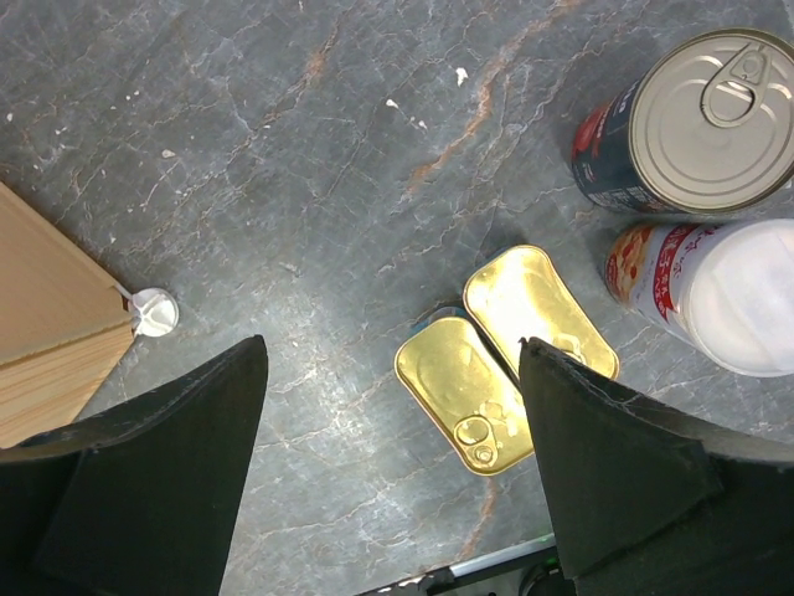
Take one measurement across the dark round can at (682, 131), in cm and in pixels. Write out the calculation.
True span: about 6.8 cm
Edge pixels: (682, 45), (682, 211)
Span in the image = 211 - 45 = 166 px
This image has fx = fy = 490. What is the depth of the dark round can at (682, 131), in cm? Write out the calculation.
Depth = focal length * true span / span in the image = 490 * 6.8 / 166 = 20.1 cm
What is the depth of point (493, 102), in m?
0.308
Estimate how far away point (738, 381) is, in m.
0.320
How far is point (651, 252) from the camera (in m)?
0.253
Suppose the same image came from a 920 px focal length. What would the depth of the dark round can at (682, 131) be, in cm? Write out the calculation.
Depth = focal length * true span / span in the image = 920 * 6.8 / 166 = 37.7 cm
